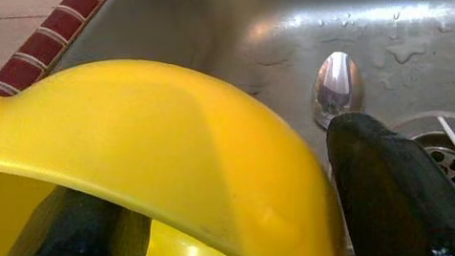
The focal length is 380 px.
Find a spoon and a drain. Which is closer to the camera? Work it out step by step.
Spoon: at (339, 85), depth ~ 29.0 cm
Drain: at (453, 158), depth ~ 25.2 cm
Compare the depths: 25.2 < 29.0
Closer to the camera: drain
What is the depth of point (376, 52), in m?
0.324
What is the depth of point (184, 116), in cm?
7.2
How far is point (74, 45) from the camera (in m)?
0.213
